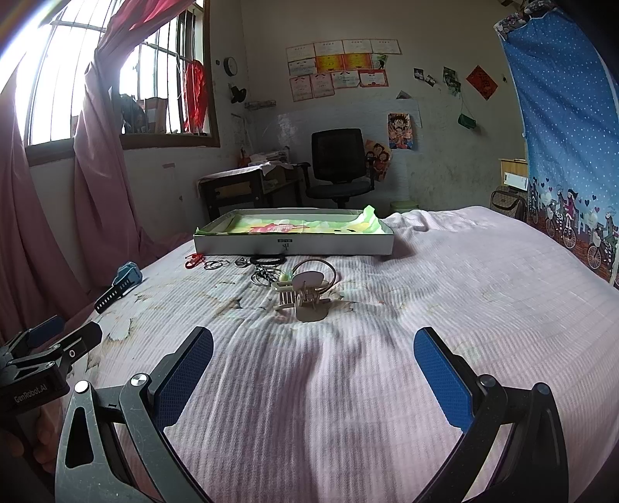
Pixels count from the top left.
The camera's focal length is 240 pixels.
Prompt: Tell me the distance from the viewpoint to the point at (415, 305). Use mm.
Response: 235 mm

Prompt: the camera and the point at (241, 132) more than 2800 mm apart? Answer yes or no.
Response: no

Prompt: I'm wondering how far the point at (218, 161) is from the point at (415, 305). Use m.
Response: 1.581 m

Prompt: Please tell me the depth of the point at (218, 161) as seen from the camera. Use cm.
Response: 143.0 cm

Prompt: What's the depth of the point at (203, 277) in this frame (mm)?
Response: 301 mm

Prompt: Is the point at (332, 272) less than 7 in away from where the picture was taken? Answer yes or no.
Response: no

